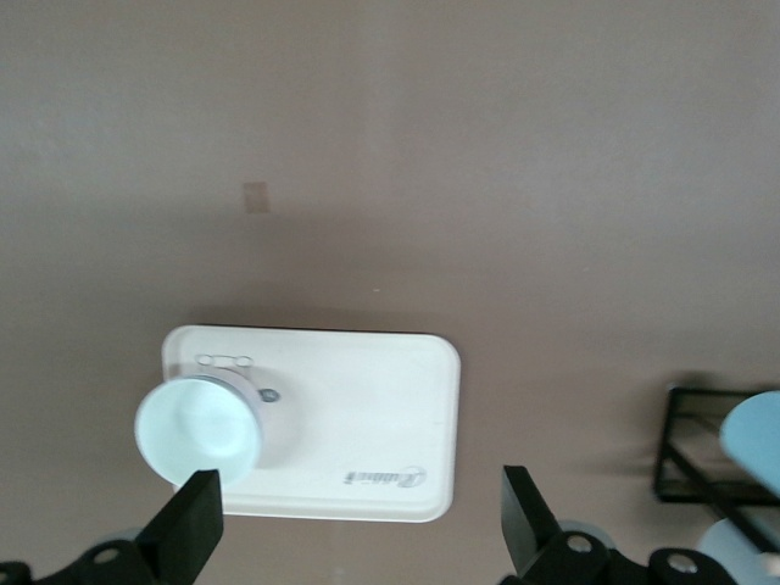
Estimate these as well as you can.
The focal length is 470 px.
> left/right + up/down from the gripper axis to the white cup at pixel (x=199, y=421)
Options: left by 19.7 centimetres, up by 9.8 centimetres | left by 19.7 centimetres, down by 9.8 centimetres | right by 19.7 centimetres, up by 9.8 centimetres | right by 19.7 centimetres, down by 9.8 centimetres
left by 19.7 centimetres, down by 9.8 centimetres
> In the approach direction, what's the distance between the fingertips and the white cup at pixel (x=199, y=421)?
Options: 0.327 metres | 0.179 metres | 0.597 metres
0.327 metres
